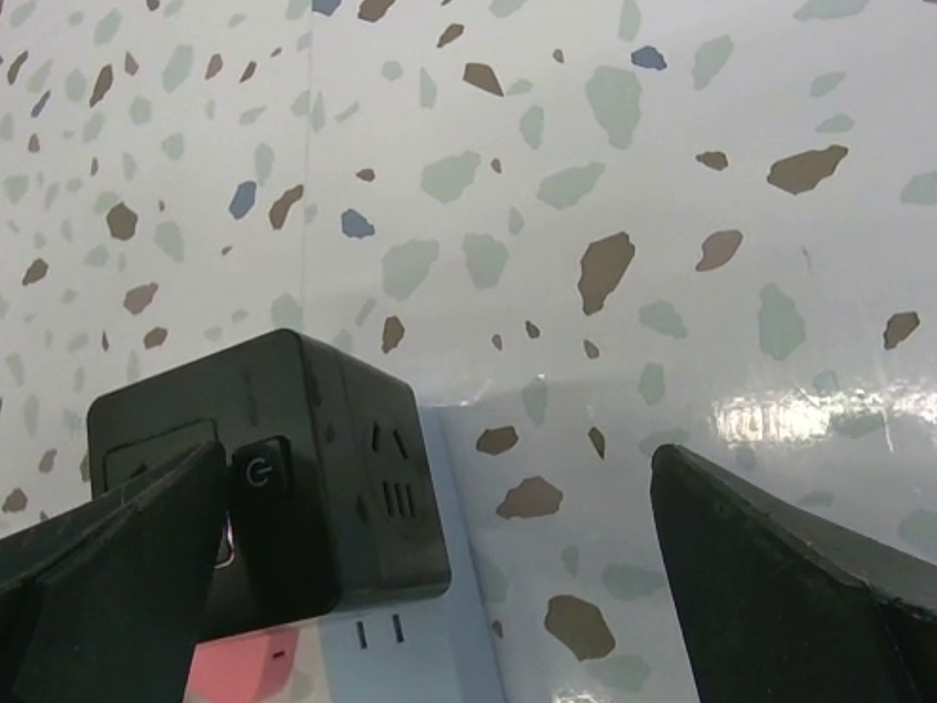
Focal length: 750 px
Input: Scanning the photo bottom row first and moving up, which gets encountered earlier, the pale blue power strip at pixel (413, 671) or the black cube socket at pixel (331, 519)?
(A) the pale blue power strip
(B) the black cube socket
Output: (A)
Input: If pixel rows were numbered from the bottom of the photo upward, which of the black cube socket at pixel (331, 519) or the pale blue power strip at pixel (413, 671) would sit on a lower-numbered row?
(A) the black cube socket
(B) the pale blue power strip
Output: (B)
